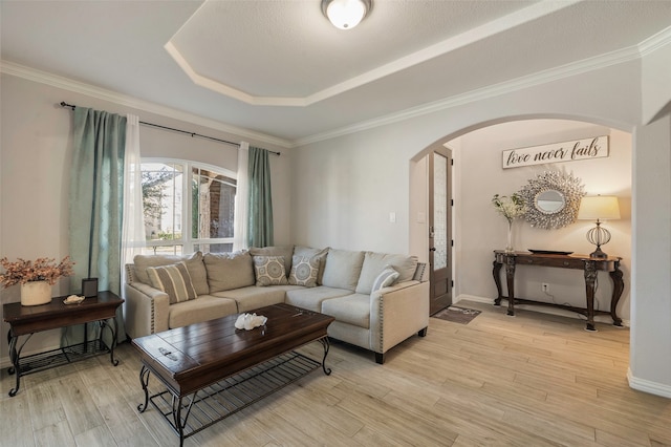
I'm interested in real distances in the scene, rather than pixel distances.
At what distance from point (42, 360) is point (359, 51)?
3802 millimetres

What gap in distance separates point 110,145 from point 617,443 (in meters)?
4.60

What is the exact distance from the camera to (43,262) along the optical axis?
252cm

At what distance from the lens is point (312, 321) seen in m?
2.46

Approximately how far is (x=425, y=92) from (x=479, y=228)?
270 cm

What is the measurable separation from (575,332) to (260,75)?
448cm

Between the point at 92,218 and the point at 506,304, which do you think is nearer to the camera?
the point at 92,218

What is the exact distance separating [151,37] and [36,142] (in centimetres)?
158

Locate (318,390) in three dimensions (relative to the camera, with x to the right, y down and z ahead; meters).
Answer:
(-0.13, 1.27, 2.27)

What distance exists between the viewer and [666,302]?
2178 millimetres

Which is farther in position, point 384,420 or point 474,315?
point 474,315

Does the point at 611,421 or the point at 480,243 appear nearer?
the point at 611,421

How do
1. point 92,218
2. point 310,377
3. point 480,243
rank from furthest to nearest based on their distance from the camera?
point 480,243 → point 92,218 → point 310,377

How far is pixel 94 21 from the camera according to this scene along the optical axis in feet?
6.57

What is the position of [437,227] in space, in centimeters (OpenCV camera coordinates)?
(150, 5, 439)

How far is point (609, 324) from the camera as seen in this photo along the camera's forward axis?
12.3 feet

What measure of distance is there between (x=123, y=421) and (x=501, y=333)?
364 centimetres

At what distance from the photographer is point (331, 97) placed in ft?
10.2

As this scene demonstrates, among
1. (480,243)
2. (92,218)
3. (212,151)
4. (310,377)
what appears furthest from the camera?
(480,243)

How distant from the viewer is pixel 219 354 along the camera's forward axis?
1833mm

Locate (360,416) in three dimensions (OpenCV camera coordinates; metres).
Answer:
(0.16, 1.27, 1.97)

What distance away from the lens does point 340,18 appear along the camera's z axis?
1.91 m

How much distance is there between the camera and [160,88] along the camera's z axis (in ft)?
9.73
